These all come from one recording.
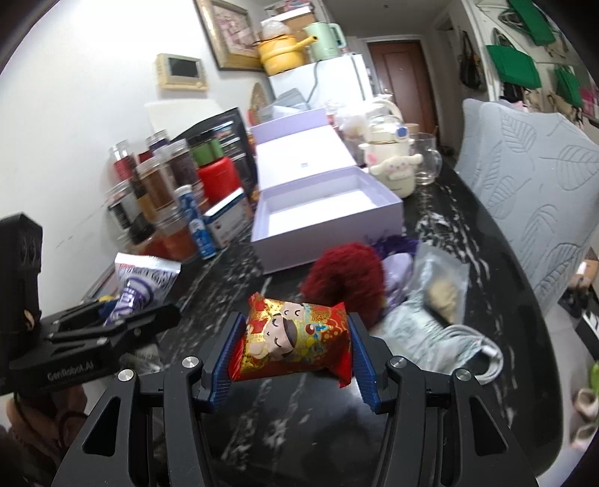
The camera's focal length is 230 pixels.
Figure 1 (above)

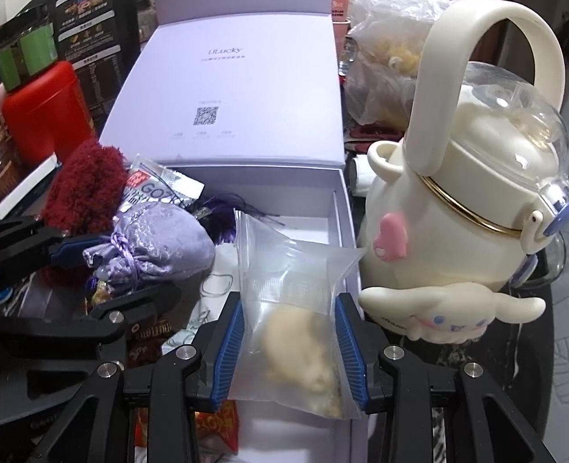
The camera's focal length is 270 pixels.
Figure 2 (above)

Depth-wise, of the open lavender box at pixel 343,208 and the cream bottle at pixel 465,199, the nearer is the cream bottle.
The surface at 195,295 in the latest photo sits 6.0 in from the camera.
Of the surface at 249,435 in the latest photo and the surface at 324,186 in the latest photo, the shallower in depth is the surface at 249,435 in the latest photo.
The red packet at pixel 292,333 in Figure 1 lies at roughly 3.8 in from the camera.
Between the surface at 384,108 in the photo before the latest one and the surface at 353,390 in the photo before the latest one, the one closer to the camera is the surface at 353,390 in the photo before the latest one.
